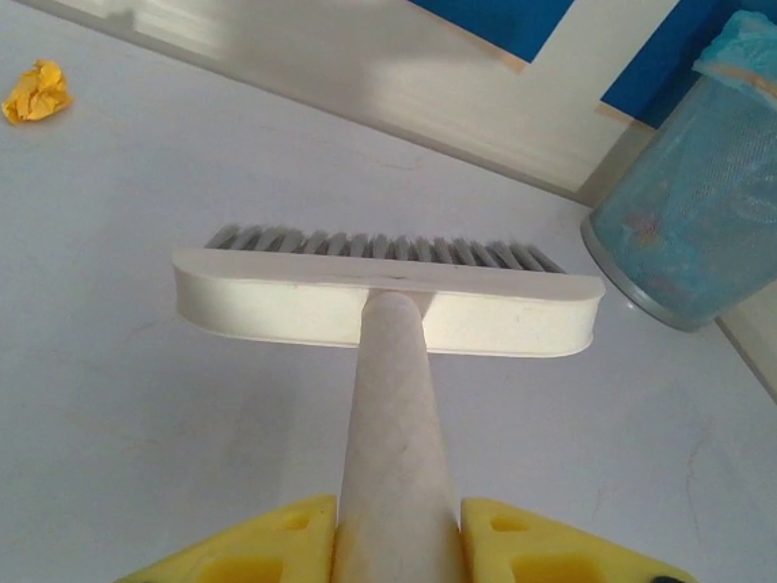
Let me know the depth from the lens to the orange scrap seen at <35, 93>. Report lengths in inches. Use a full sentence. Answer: The z-distance from the camera to the orange scrap seen at <35, 93> is 14.2 in.
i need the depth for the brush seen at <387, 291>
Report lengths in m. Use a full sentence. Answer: The z-distance from the camera to the brush seen at <387, 291> is 0.173 m.
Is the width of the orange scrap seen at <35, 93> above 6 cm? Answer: No
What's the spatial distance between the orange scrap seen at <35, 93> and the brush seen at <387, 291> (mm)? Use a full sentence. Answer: From the orange scrap seen at <35, 93> to the brush seen at <387, 291> it is 341 mm.
